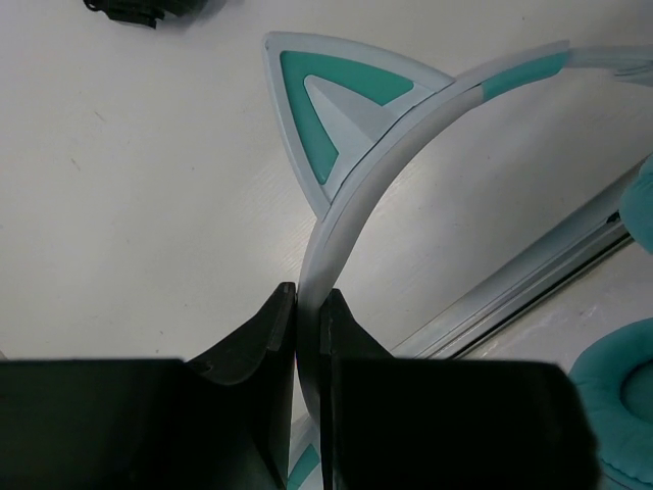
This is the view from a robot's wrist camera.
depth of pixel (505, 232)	0.33 meters
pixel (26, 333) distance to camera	0.52 meters
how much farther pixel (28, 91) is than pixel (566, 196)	0.13 meters
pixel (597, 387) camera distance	0.16 meters
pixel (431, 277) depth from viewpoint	0.35 meters
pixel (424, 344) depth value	0.37 meters
